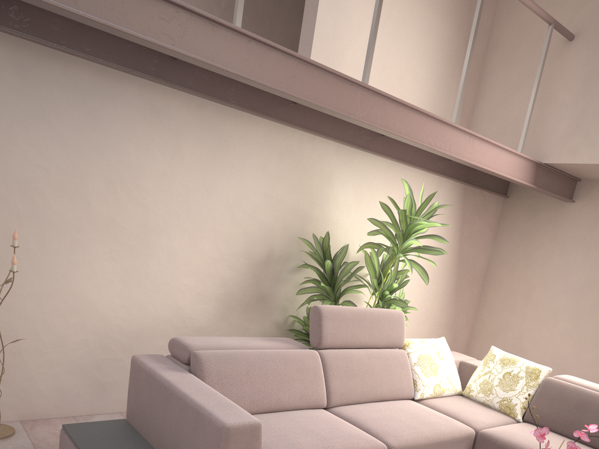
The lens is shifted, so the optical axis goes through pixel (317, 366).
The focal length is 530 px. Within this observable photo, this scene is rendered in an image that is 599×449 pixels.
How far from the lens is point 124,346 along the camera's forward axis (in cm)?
340

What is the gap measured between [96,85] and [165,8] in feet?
2.49

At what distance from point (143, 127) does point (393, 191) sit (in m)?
2.15

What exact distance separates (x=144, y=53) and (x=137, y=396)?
192 centimetres

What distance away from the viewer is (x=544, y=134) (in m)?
4.41

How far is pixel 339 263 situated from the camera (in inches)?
152

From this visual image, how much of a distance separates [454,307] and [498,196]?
1198mm

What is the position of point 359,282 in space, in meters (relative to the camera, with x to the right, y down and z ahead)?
(0.36, -0.72, 4.52)

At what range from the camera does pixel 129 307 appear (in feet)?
11.0

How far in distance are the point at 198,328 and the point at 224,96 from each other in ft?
4.92

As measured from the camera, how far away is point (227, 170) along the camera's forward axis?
137 inches

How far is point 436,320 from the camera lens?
533 centimetres

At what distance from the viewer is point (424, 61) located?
4375 millimetres

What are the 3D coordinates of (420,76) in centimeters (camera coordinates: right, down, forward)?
(86, -240, 439)

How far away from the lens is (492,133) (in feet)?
15.7

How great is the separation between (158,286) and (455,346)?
3371 millimetres

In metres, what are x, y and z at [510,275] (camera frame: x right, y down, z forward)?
(1.97, -0.92, 5.41)

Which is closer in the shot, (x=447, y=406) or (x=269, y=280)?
(x=447, y=406)

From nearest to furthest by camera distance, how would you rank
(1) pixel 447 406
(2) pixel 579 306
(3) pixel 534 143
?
(1) pixel 447 406 → (3) pixel 534 143 → (2) pixel 579 306

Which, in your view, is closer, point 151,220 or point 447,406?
point 151,220

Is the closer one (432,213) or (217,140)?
(217,140)

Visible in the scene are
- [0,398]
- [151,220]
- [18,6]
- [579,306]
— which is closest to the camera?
[18,6]

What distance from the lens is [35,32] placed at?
8.62ft
